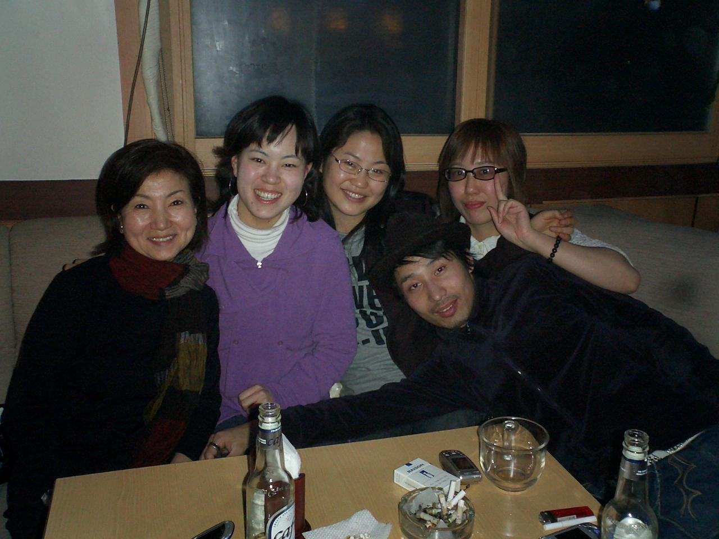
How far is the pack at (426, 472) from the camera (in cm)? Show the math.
Edges: (394, 482), (458, 479)
Real size ≈ 10.2 cm
Apparent size = √((458 - 394)² + (482 - 479)²) = 64 px
Focal length ≈ 770 px
Depth = focal length × real size / apparent size = 770 × 10.2 / 64 = 122.7 cm
